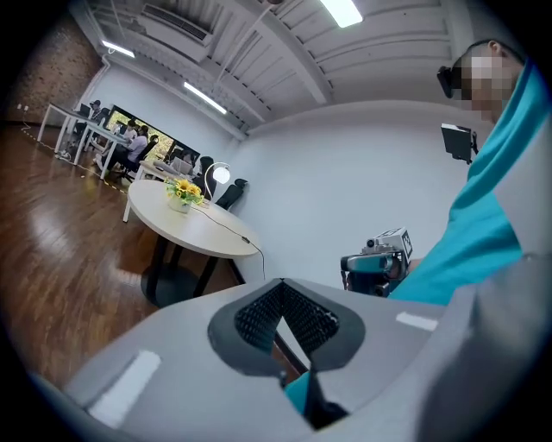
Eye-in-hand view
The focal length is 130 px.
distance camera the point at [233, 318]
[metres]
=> 0.053 metres.
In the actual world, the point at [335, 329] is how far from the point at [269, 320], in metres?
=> 0.052 metres.
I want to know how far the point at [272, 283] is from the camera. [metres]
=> 0.091 metres.
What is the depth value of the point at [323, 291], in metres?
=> 0.078 metres.
